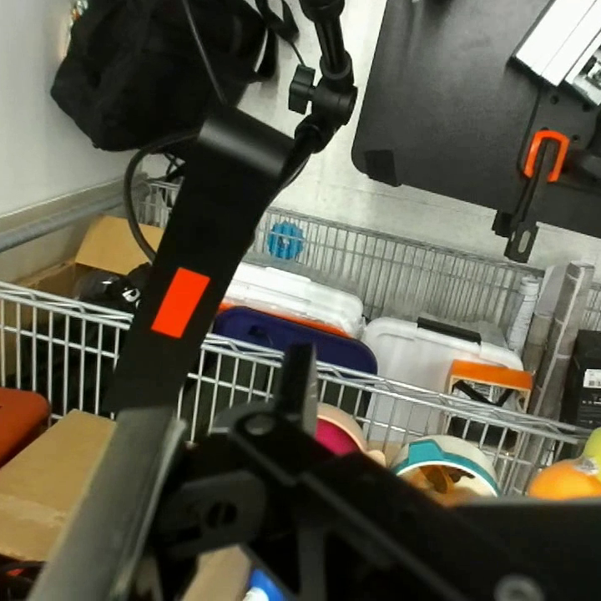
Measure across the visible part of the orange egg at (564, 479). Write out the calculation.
Real span ≈ 6.2 cm
Opposite edges: (532, 483), (594, 477)
Span in the image = √((594 - 532)² + (483 - 477)²) = 62 px
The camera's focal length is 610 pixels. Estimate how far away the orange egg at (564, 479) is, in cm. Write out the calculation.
Depth = focal length · real span / span in the image = 610 · 6.2 / 62 = 61.0 cm
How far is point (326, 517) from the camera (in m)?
0.090
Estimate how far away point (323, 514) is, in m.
0.090
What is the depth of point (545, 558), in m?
0.084
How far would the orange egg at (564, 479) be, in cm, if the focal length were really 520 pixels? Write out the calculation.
Depth = focal length · real span / span in the image = 520 · 6.2 / 62 = 52.0 cm
